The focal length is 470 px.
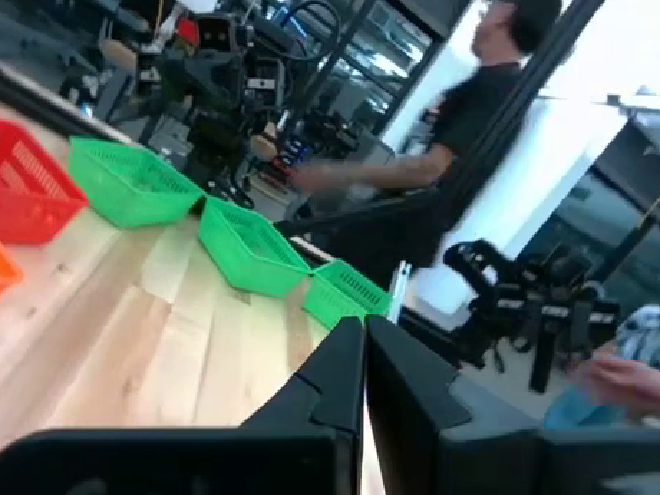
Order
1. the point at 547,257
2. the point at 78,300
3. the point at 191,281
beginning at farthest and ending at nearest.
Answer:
1. the point at 547,257
2. the point at 191,281
3. the point at 78,300

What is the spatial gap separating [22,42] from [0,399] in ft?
15.97

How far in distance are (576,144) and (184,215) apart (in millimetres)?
4482

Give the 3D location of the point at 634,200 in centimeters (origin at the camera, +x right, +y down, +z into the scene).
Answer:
(277.6, -43.0, 428.3)

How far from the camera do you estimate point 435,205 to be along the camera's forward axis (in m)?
0.80

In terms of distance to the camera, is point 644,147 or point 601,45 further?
point 644,147

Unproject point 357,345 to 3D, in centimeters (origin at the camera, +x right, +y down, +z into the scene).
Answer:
(0.5, 1.8, 8.7)

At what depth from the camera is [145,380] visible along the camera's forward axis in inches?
13.78

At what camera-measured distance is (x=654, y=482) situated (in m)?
0.04

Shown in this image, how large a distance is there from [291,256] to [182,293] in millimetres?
203

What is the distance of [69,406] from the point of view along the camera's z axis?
0.949 ft

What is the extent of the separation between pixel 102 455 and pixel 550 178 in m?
4.92

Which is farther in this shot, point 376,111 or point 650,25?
point 376,111

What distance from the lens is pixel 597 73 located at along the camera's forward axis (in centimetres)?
372.0

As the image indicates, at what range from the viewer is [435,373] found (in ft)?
0.24

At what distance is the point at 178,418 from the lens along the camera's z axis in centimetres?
33.7

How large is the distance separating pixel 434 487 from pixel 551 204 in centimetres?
492.1

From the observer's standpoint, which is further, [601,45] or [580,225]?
[580,225]

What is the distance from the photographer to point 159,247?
560 mm

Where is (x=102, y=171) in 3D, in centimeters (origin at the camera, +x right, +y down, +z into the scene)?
(-25.8, -8.6, 52.0)

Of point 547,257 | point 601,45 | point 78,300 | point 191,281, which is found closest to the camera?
point 78,300

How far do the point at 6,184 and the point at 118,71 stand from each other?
1.70m

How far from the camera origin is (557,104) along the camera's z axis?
4284mm
